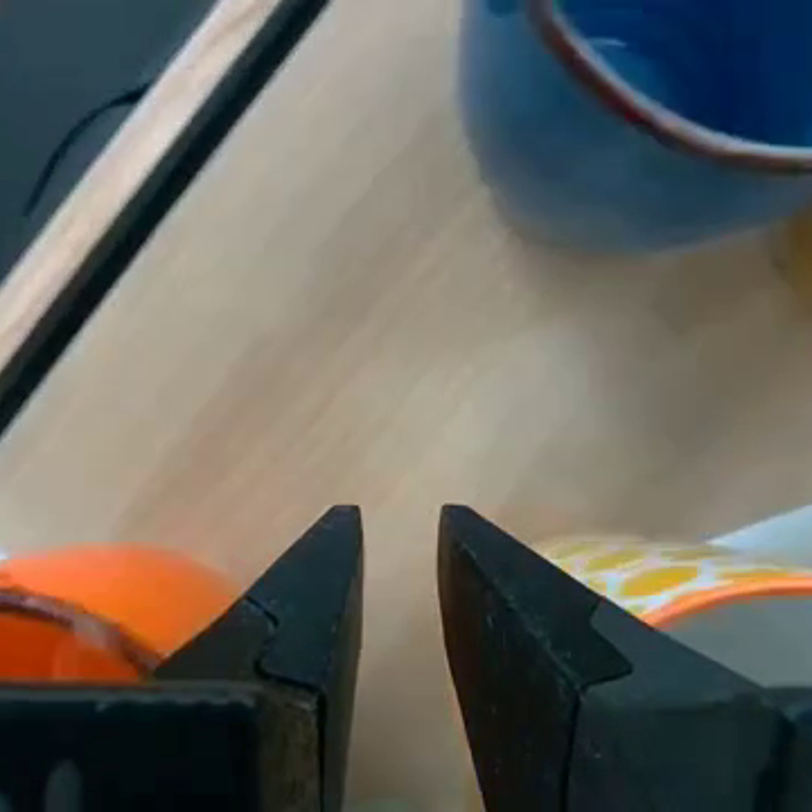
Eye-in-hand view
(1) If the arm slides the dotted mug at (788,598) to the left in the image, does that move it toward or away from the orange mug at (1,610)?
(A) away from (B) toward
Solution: B
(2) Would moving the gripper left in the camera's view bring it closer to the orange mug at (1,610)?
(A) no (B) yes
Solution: B
